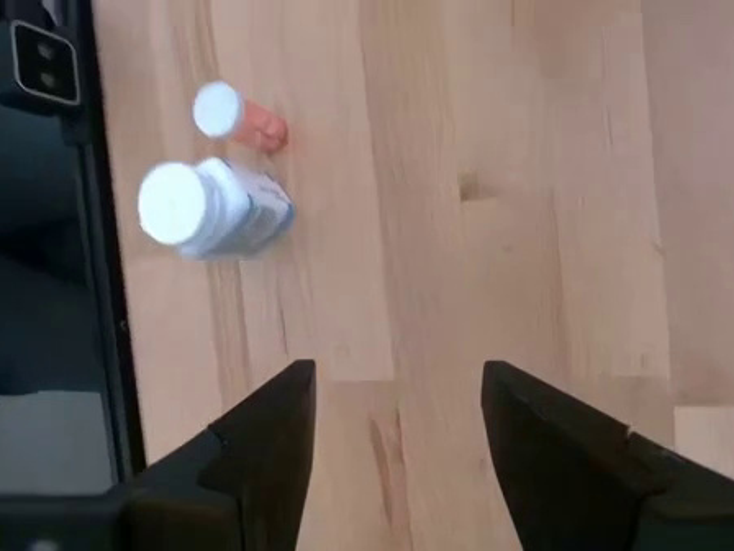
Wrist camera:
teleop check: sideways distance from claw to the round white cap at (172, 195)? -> Left 9.6 centimeters
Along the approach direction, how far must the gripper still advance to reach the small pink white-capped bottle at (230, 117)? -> 18.2 centimeters
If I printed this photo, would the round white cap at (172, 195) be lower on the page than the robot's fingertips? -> No
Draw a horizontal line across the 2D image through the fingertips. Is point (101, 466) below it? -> Yes
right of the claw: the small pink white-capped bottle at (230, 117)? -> No
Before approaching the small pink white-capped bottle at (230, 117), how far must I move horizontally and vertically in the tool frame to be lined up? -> Left 7.1 centimeters; up 4.6 centimeters
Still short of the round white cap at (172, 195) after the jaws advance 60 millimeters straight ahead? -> Yes
